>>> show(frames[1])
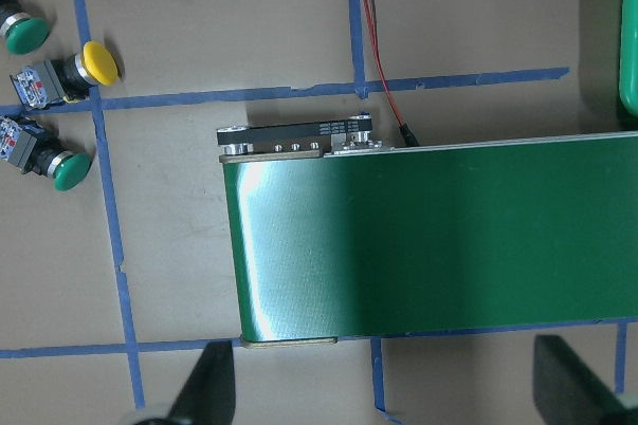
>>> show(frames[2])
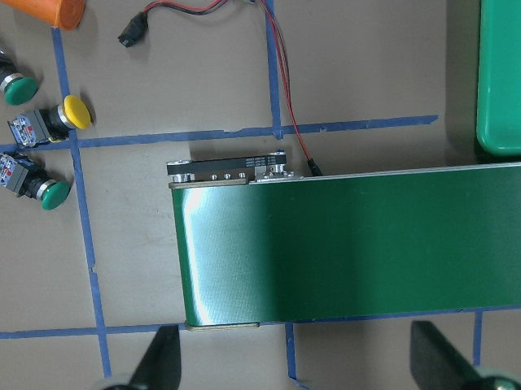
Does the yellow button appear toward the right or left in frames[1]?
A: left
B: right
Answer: A
